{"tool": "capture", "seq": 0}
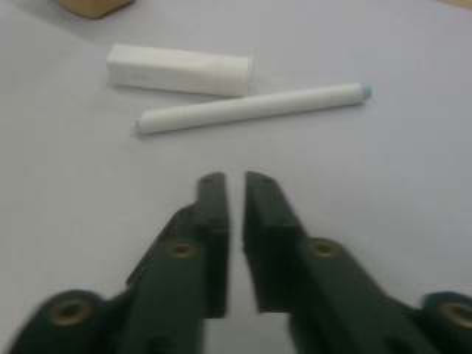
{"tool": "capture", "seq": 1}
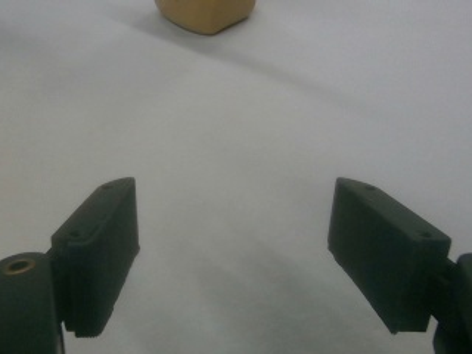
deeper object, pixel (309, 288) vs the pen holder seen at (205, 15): The pen holder seen at (205, 15)
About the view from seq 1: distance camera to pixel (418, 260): 69 mm
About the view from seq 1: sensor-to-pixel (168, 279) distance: 126 mm
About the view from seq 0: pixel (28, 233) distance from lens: 143 mm
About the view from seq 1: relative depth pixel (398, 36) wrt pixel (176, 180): 84 mm
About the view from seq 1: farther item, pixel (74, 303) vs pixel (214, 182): Pixel (214, 182)
